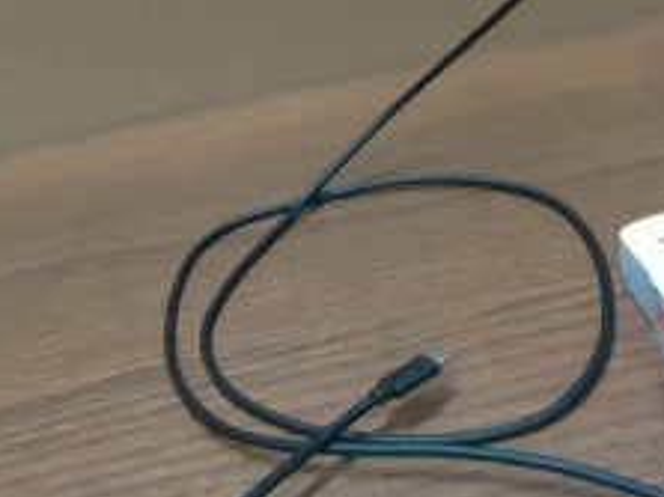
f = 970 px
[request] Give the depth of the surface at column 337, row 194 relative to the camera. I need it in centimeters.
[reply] 50.6
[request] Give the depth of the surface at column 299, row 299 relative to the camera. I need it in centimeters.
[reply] 43.6
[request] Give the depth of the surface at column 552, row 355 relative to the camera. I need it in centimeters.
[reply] 38.2
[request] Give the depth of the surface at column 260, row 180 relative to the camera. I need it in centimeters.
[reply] 53.2
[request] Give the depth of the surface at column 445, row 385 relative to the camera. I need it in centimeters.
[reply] 37.8
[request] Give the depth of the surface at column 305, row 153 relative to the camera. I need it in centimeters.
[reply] 55.1
